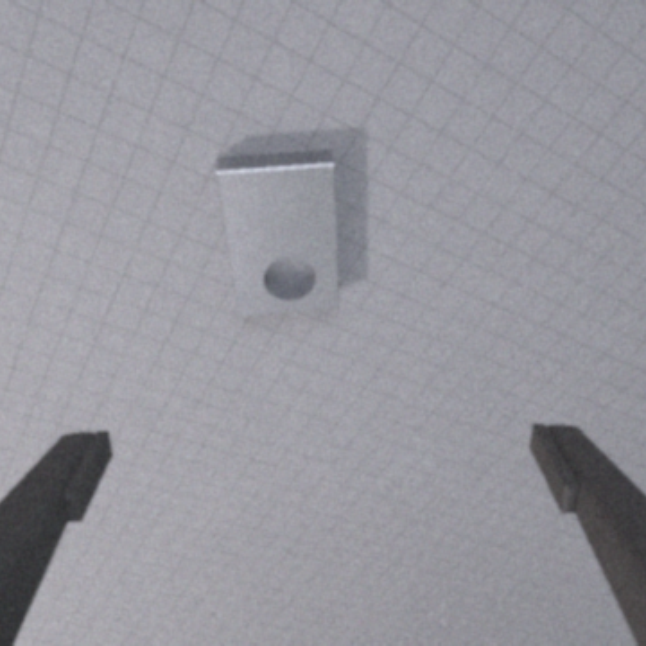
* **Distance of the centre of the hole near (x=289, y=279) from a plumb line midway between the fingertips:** 0.049 metres
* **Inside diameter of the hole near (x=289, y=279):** 0.020 metres
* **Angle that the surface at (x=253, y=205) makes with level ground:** 0°
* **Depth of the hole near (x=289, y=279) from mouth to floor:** 0.010 metres
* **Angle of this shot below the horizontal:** 52°
